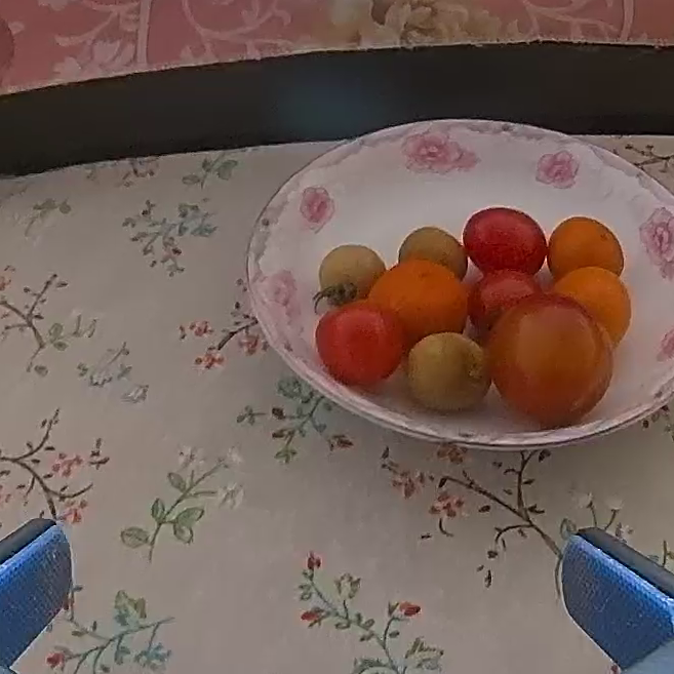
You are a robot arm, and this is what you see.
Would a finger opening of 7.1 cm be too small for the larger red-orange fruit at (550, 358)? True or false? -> false
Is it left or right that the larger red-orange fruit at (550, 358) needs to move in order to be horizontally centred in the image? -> left
